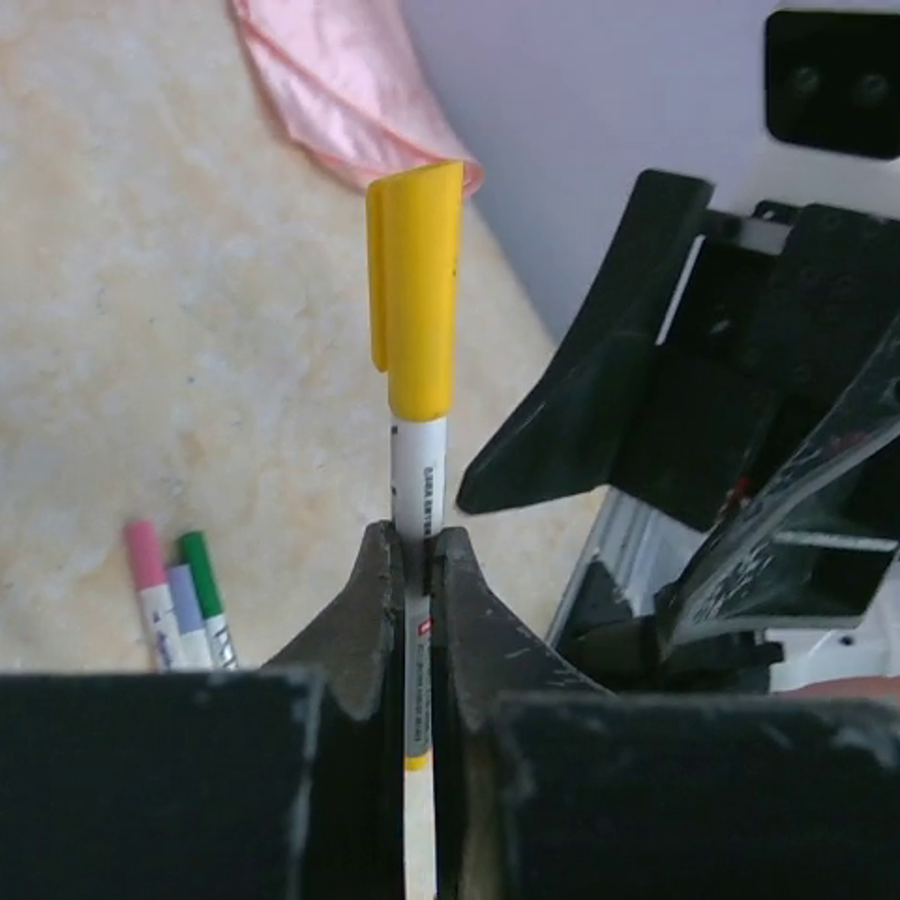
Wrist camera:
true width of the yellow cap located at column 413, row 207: 0.013 meters
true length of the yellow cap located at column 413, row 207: 0.039 meters
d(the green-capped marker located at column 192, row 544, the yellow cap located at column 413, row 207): 0.279 meters
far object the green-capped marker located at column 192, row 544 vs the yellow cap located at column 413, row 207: the green-capped marker
